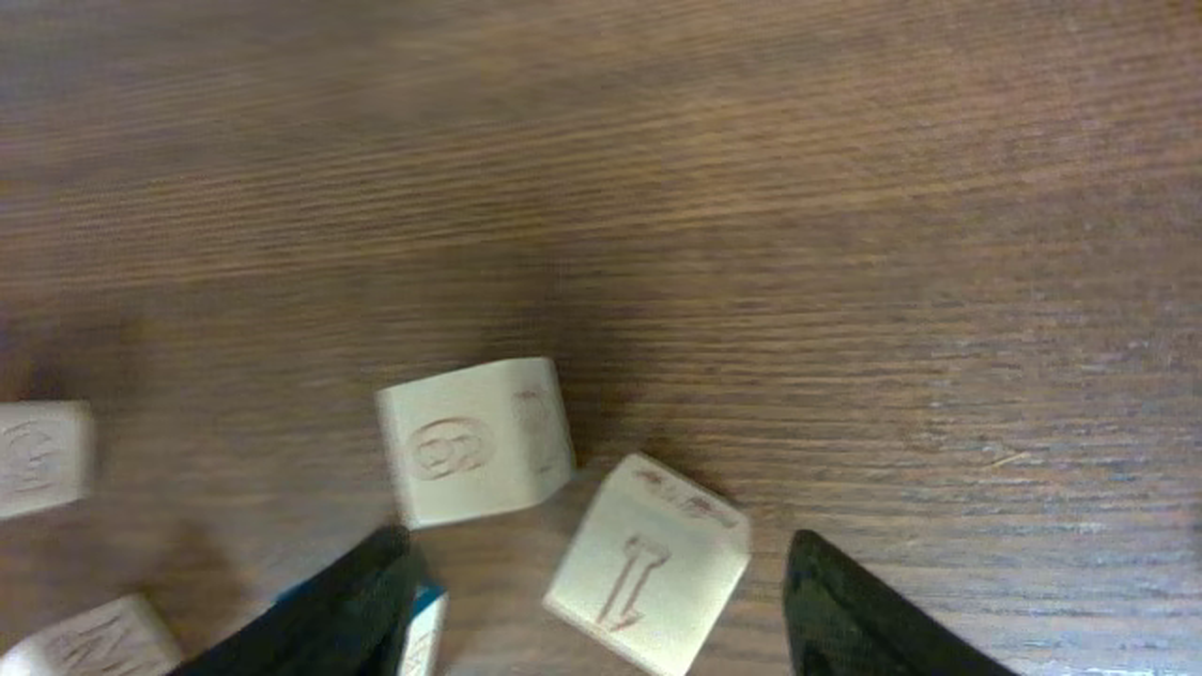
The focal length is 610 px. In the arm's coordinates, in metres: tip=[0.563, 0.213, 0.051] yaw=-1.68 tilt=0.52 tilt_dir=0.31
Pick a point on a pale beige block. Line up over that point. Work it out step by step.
Pale beige block: pixel (652, 566)
Spot straight below the gripper: (624, 518)
Gap right in the image ≈ 0.006 m
Gap up in the image ≈ -0.008 m
Image right, in the arm's axes = (cos(yaw), sin(yaw)) = (cos(-1.68), sin(-1.68)) = (-0.109, -0.994)
Image up, in the arm's axes = (-sin(yaw), cos(yaw)) = (0.994, -0.109)
Move = gap right × image right + gap up × image up = 0.006 × (-0.109, -0.994) + (-0.008) × (0.994, -0.109) = (-0.009, -0.005) m
Target = tip + move = (0.563, 0.213) + (-0.009, -0.005) = (0.554, 0.208) m
Length of the move = √((-0.009)² + (-0.005)²) = 0.010 m
Lined up before moving (within 0.02 m)? 0.010 < 0.02, so yes
